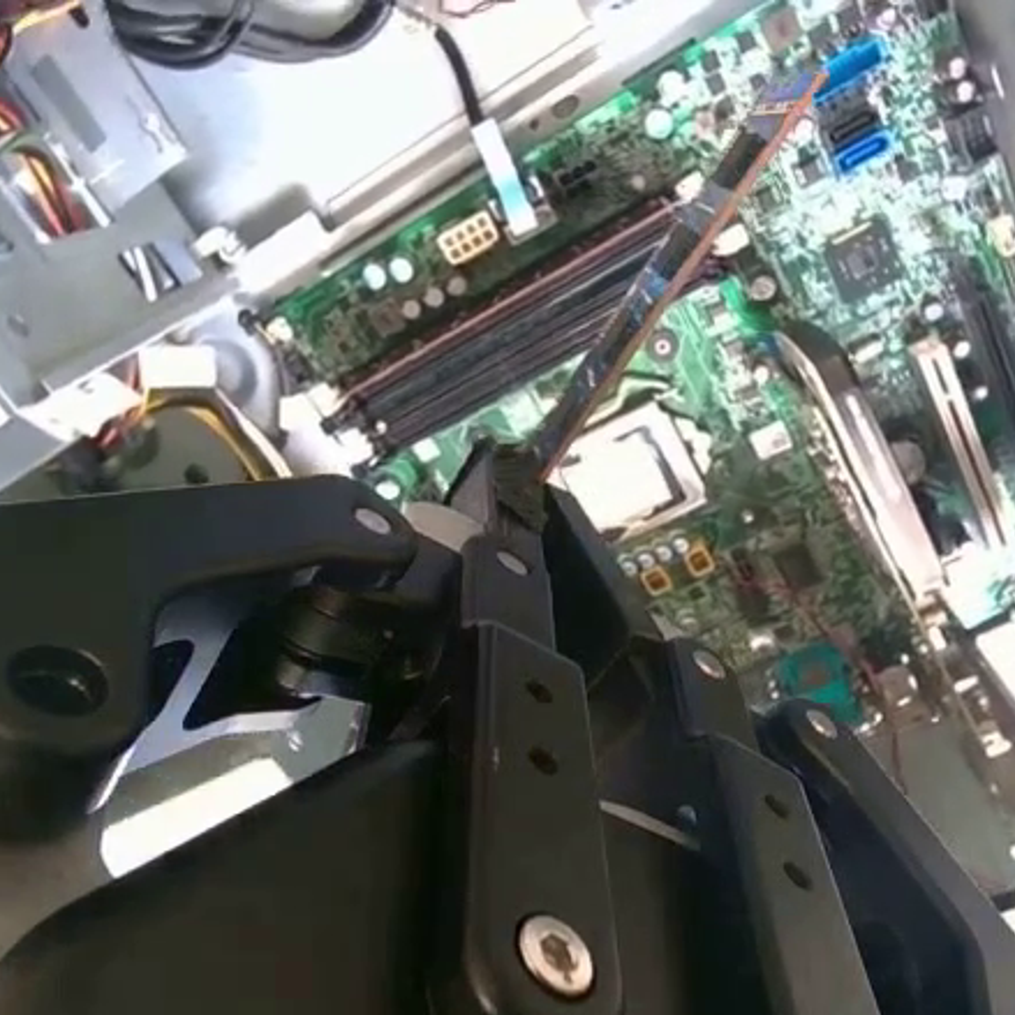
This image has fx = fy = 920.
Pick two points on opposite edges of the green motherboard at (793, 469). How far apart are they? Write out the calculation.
Physical size ≈ 23.8 cm
Endpoints: (578, 118), (912, 664)
Apparent size = √((912 - 578)² + (664 - 118)²) = 640 px
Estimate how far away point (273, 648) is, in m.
0.104
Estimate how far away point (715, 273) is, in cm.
31.2
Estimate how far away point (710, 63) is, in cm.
28.8
